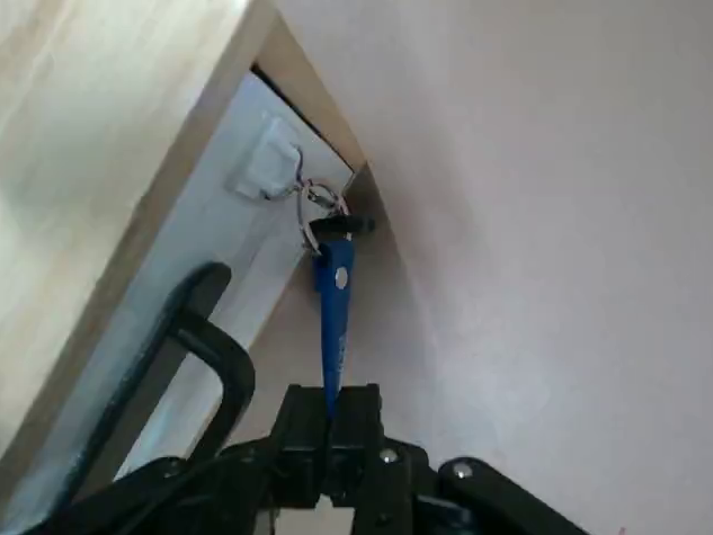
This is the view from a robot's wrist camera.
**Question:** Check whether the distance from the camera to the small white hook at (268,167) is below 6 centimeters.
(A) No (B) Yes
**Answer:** A

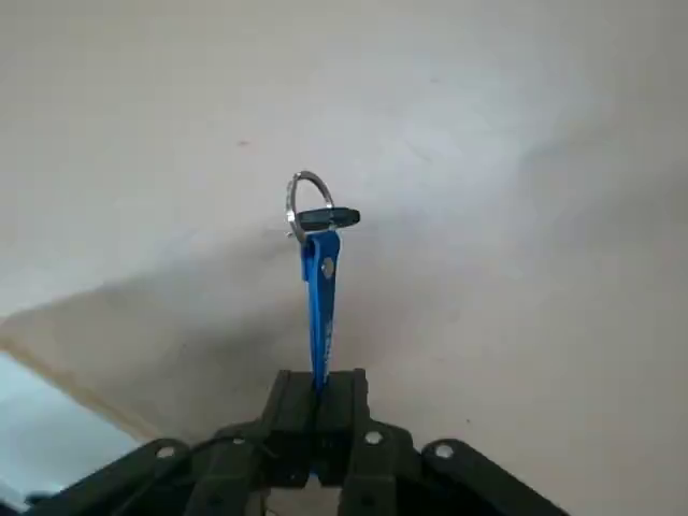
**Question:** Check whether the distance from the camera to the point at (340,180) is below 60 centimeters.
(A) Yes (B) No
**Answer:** A

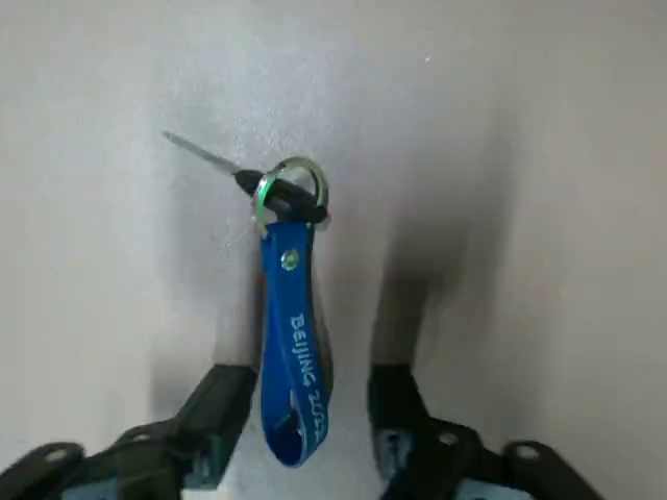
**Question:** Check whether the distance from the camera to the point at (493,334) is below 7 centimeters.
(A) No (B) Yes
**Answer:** A

